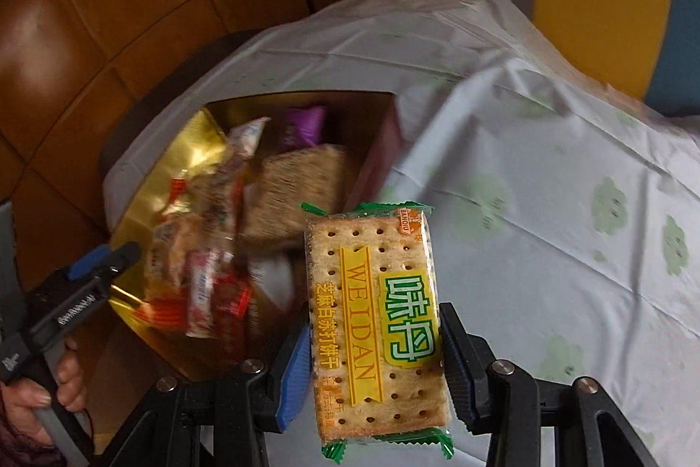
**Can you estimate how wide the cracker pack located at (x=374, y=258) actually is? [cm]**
Approximately 4.5 cm.

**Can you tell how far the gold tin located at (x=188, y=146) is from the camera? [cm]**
It's roughly 32.6 cm from the lens.

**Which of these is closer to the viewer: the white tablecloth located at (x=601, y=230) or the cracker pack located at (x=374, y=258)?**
The nearer one is the cracker pack.

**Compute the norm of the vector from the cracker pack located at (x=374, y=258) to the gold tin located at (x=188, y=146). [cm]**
34.9 cm or so.

